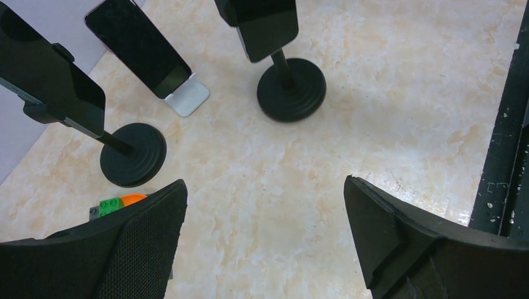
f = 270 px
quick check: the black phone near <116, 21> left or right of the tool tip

left

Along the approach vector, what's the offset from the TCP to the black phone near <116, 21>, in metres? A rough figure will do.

0.29 m

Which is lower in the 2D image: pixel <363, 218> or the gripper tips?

pixel <363, 218>

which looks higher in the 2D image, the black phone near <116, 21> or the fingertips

the black phone near <116, 21>

